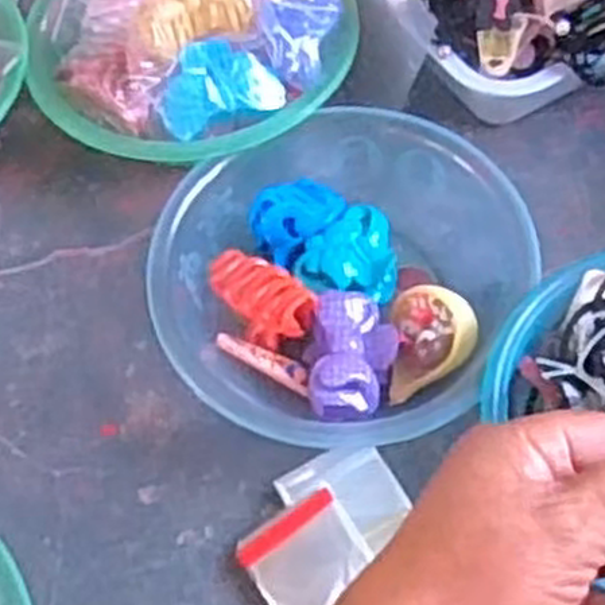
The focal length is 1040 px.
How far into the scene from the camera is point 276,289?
2.195 feet

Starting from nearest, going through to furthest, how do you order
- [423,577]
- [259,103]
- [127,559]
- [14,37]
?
1. [423,577]
2. [127,559]
3. [259,103]
4. [14,37]

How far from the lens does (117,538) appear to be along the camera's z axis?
2.134 ft

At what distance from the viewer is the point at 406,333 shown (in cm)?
66.0

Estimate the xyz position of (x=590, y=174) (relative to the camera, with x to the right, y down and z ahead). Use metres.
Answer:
(0.215, -0.095, 0.761)

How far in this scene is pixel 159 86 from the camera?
28.07 inches

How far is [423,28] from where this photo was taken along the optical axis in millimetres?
726

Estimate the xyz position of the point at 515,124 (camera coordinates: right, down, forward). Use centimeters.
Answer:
(16.2, -13.5, 77.7)

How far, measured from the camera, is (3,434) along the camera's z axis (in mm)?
684

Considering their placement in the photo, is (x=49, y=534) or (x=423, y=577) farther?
(x=49, y=534)

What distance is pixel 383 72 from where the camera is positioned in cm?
77.2

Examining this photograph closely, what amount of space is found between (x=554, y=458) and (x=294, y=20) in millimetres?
472

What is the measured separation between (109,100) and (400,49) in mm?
210

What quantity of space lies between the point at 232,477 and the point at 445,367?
0.149 m

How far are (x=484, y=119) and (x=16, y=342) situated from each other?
0.368m

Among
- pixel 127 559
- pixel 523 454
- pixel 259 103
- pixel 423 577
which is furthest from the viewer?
pixel 259 103

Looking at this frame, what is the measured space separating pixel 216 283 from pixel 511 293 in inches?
7.56

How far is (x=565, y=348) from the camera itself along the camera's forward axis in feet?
2.009

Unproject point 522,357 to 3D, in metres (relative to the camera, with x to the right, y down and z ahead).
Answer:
(0.128, 0.032, 0.606)

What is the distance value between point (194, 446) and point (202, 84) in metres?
0.240

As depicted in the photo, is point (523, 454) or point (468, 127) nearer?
point (523, 454)

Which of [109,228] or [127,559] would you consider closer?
[127,559]

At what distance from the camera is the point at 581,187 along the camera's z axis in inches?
29.72
